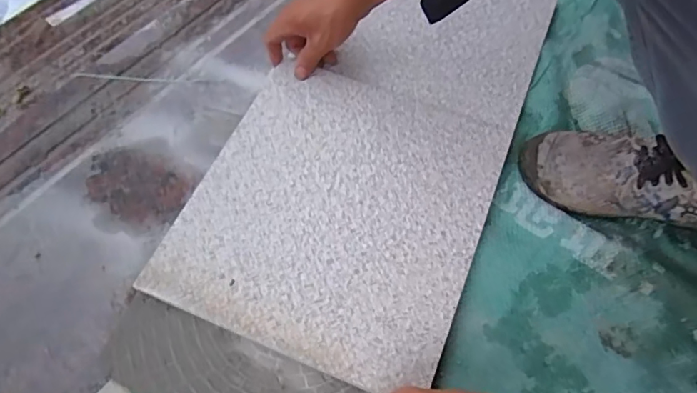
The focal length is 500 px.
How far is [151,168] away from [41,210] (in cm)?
12.3

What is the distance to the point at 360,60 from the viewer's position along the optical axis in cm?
65.9

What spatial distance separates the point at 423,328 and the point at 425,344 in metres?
0.016

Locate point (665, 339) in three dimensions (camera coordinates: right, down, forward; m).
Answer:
(0.322, 0.145, 0.491)

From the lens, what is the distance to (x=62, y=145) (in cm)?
60.8

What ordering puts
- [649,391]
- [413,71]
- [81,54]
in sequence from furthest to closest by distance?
[81,54], [413,71], [649,391]

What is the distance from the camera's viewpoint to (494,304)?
20.21 inches

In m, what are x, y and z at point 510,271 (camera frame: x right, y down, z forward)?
(0.175, 0.080, 0.527)

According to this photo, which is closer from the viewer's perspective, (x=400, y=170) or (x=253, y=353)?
(x=253, y=353)

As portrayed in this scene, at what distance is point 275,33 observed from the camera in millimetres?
604

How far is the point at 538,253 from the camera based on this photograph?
1.757 feet

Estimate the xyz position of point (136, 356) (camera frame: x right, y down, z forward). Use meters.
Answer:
(-0.204, 0.155, 0.484)

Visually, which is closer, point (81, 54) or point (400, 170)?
point (400, 170)

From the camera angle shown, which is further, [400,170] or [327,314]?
[400,170]

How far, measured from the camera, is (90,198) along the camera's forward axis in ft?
1.883

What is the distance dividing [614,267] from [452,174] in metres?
0.199

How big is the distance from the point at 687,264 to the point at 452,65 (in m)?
0.362

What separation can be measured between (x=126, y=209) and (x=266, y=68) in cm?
25.9

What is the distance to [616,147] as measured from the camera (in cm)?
55.6

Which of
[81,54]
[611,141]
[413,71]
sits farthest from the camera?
[81,54]

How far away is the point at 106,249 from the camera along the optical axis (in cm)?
54.7

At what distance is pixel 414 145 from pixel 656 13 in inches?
12.89

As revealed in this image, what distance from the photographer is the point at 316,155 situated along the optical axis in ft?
1.902
